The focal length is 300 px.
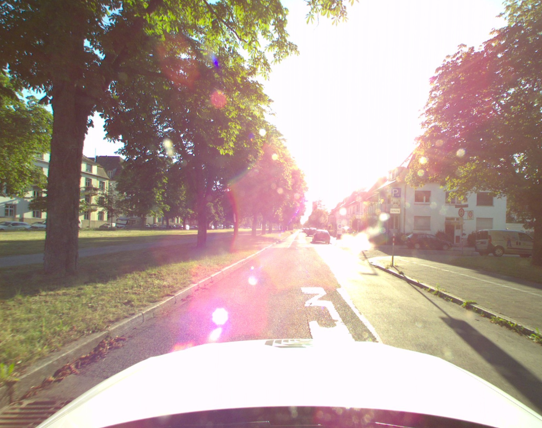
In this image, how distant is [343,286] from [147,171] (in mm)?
11123

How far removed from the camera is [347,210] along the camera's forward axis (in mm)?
75737

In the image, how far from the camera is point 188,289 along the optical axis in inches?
275

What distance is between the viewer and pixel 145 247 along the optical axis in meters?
17.7

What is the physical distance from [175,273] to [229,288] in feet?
5.94

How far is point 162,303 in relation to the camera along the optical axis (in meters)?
5.81

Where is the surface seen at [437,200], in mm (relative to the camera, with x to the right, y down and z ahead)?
(18029, -1411, 31187)

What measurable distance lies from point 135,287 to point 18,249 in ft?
40.2

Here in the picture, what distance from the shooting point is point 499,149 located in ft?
34.6

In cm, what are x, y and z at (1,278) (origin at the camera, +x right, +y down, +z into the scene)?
(-597, 144, 684)

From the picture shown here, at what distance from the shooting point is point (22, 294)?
5646mm

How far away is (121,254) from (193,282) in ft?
21.6

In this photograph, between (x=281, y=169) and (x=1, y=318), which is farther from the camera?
(x=281, y=169)

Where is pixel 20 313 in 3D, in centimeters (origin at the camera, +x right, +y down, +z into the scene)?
(-377, 149, 460)

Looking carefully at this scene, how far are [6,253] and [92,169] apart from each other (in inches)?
2290

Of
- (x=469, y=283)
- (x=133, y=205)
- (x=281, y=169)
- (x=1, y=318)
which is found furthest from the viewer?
(x=133, y=205)

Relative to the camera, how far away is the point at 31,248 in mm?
15240

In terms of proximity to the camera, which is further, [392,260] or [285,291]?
[392,260]

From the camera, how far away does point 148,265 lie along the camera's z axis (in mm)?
9940

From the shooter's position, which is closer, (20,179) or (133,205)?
(20,179)

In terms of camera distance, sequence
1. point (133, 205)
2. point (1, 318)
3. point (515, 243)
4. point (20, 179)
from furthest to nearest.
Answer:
point (133, 205) > point (20, 179) > point (515, 243) > point (1, 318)

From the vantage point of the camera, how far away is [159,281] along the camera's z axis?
7.45 m

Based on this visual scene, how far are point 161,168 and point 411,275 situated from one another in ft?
40.2
